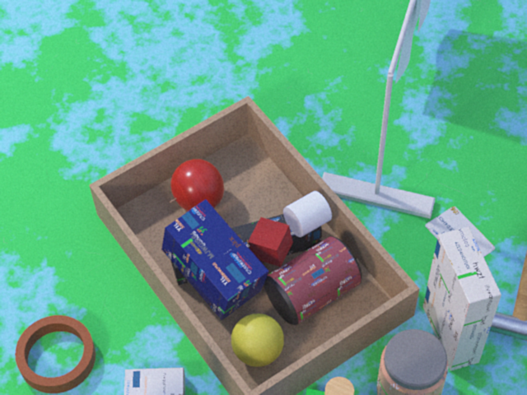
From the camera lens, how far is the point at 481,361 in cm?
143.6

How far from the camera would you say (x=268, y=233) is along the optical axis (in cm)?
143.7

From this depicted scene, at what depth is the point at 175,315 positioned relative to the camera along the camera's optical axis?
1.455 metres

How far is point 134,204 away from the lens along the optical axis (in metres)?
1.575

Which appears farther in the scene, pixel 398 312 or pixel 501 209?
pixel 501 209

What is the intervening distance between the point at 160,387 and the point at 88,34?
62.4 centimetres

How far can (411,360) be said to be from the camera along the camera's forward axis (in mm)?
1327

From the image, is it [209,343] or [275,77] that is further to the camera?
[275,77]

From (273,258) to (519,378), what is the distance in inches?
13.62

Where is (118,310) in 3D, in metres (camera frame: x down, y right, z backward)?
(0.150, -0.191, -1.487)

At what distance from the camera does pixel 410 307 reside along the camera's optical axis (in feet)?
4.728

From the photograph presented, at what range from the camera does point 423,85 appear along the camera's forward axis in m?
1.684

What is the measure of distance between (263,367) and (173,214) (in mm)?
265

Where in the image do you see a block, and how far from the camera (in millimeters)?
(271, 241), 1429 millimeters

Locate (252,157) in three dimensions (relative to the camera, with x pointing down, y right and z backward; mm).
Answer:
(-57, -16, -1615)

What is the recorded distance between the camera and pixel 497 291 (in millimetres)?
1283

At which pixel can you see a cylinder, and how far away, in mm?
(307, 214), 1456 mm

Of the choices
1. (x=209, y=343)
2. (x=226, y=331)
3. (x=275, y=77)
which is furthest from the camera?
(x=275, y=77)

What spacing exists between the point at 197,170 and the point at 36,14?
1.498ft
